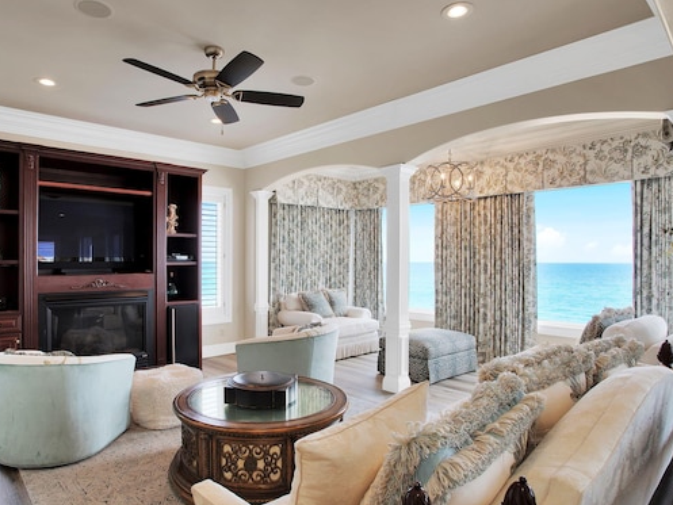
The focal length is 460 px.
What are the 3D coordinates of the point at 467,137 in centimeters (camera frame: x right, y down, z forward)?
(116, -103, 425)

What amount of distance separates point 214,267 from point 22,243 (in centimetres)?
260

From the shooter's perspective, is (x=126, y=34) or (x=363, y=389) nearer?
(x=126, y=34)

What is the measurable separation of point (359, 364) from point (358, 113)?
3.21m

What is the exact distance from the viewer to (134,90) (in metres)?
4.16

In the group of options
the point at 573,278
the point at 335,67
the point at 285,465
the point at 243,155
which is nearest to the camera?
the point at 285,465

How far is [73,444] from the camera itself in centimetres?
291

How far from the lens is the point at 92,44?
3266 mm

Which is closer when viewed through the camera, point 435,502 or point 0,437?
point 435,502

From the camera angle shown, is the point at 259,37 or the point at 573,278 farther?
the point at 573,278

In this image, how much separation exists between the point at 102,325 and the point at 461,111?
4.29 m

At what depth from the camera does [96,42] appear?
10.7 feet

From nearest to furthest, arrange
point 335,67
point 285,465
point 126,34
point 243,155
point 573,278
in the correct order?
1. point 285,465
2. point 126,34
3. point 335,67
4. point 243,155
5. point 573,278

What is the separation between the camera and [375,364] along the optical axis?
20.1 ft

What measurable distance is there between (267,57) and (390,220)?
207 cm

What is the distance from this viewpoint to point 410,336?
5.41 metres

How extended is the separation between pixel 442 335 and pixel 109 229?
165 inches

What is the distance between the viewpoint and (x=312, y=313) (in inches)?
262

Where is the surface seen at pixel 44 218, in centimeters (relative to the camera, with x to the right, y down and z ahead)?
(-316, -37, 472)

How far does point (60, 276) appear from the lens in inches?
178

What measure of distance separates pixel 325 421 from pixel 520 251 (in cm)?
464

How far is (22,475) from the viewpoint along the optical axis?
2.77 meters

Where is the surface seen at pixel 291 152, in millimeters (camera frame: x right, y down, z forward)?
(-592, -1296, 5958)
